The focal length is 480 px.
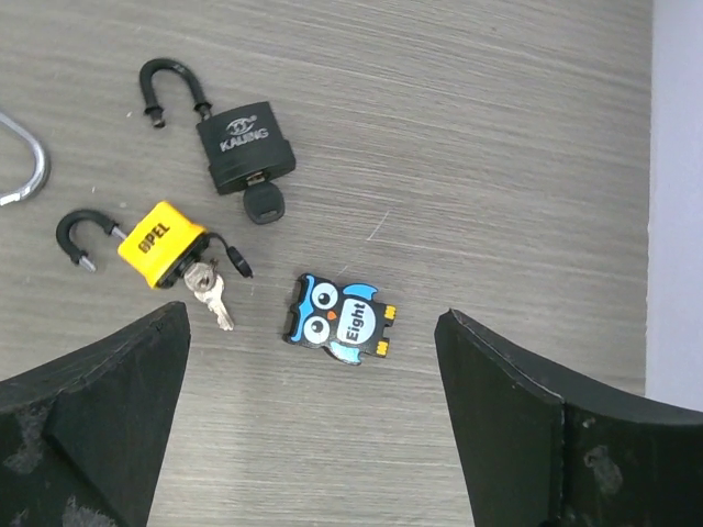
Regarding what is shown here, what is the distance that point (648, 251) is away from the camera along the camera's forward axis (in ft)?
1.359

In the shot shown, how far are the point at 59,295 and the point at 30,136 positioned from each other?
0.107m

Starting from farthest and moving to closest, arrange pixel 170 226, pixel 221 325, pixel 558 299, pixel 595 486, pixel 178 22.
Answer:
pixel 558 299 → pixel 178 22 → pixel 221 325 → pixel 170 226 → pixel 595 486

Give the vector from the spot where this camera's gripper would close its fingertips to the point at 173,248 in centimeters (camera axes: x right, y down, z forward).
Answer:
(-9.8, -2.6, 13.8)

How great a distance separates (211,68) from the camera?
0.338 meters

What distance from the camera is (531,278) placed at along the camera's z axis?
1.252 feet

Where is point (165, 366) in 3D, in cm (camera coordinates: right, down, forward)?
(-5.1, 2.8, 12.6)

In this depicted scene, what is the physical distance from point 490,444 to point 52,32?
0.372 m

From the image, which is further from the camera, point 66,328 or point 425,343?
point 425,343

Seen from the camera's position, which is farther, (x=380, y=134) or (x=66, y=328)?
(x=380, y=134)

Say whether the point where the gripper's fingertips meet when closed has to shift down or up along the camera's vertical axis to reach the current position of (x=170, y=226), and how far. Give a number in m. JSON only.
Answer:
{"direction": "up", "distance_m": 0.040}

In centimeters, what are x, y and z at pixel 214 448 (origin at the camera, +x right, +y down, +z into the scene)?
(-9.0, 12.1, 30.5)

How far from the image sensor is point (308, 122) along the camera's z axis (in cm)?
35.2

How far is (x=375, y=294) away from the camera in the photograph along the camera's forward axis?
34.7 cm

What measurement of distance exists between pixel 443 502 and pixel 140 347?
0.980ft

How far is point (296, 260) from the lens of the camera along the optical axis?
33.5 centimetres

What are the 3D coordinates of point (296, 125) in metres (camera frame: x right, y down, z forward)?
(-0.041, -0.102, 0.349)

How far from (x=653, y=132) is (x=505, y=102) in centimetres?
14.4

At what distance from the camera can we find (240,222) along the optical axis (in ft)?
1.078

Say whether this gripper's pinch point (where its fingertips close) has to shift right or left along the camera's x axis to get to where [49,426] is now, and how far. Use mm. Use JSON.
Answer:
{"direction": "left", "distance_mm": 34}

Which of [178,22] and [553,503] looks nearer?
[553,503]

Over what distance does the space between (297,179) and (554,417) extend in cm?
28.8

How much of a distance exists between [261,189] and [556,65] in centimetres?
28.3

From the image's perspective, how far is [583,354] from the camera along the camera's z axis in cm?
38.5

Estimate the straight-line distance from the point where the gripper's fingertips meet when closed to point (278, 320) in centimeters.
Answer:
18.3

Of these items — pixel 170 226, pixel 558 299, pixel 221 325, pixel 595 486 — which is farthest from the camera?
pixel 558 299

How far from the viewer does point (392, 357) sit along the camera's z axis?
34.4cm
